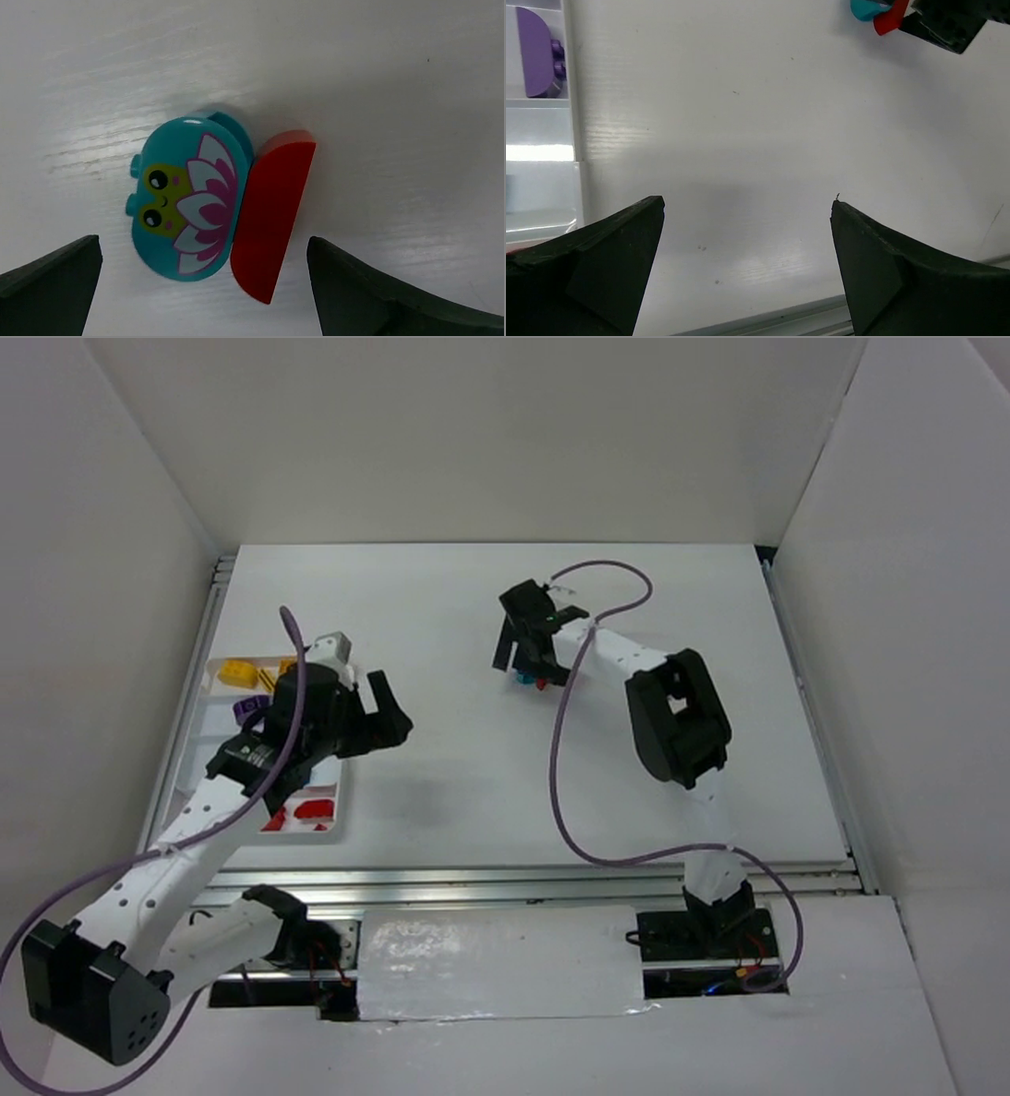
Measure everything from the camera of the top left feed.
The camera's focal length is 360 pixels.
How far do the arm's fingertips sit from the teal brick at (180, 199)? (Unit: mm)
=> 29
